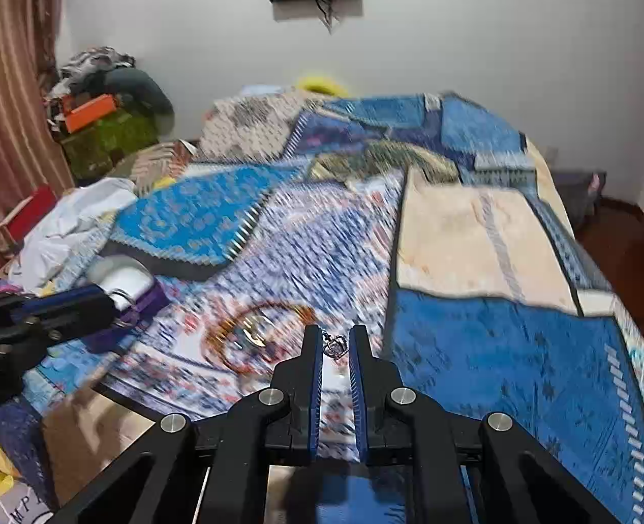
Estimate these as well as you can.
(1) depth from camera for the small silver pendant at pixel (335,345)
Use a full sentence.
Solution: Looking through the camera, the small silver pendant at pixel (335,345) is about 16.5 centimetres away.
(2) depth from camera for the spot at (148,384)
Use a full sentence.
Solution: Looking through the camera, the spot at (148,384) is about 16.5 centimetres away.
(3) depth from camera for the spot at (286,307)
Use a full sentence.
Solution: Looking through the camera, the spot at (286,307) is about 20.9 centimetres away.
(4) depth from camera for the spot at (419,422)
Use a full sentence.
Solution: Looking through the camera, the spot at (419,422) is about 6.9 centimetres away.
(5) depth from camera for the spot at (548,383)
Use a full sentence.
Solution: Looking through the camera, the spot at (548,383) is about 14.8 centimetres away.
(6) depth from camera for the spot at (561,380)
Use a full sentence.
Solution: Looking through the camera, the spot at (561,380) is about 14.9 centimetres away.
